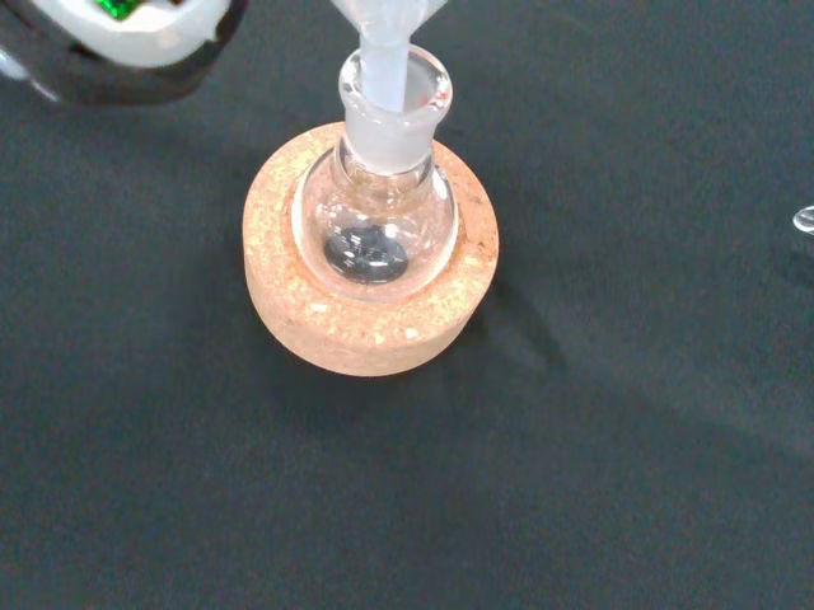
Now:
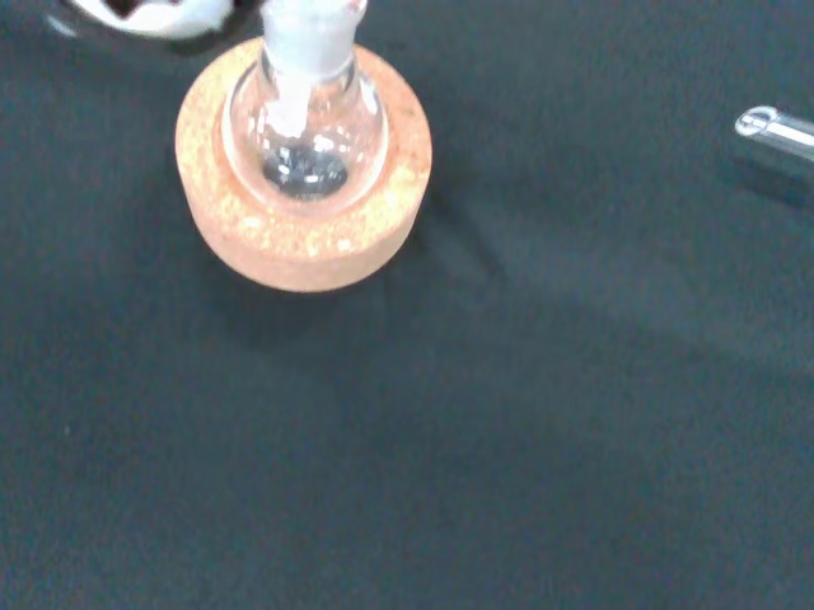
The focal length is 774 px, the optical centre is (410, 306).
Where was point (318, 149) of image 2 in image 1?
[389, 236]
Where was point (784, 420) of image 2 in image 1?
out of view
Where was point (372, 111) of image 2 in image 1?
[443, 201]
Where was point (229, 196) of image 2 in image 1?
[296, 280]
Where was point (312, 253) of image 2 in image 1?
[379, 341]
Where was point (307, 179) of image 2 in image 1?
[373, 265]
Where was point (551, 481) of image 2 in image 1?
[617, 587]
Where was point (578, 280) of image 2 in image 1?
[638, 372]
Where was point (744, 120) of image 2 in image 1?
[802, 216]
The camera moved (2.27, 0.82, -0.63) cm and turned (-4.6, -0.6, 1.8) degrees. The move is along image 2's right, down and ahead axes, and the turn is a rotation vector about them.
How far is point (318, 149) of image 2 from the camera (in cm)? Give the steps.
Same point in image 1: (389, 236)
Lens distortion: small
Without the rotation = (389, 236) rotated by (4.6, 0.6, -1.8) degrees = (394, 173)
Shift in x = 394 - 318 = 76 px
Pixels from centre = 394 - 410 = -16 px
Depth = (focal length × move right - pixels from centre × move ahead) / shift = (774 × 2.27 - (-16) × (-0.63)) / 76 = (1756.98 - 10.08) / 76 = 1746.9 / 76 = 23.0 cm
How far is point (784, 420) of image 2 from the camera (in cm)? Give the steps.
Same point in image 1: out of view, so can't triangulate
Depth by eye ≈ 26.8 cm
